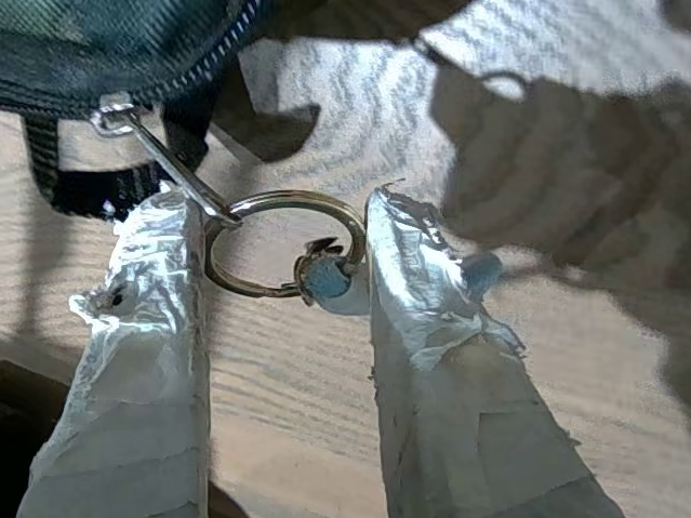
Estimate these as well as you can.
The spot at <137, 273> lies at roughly 98 millimetres from the camera.
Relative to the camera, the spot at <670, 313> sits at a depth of 286 millimetres.
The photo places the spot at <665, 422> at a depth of 305 millimetres.
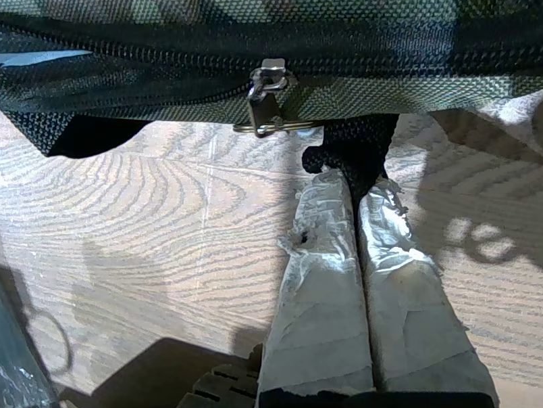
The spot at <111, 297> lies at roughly 444 millimetres from the camera.
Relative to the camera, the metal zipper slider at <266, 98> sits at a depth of 113 millimetres.
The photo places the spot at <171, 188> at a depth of 355 millimetres.
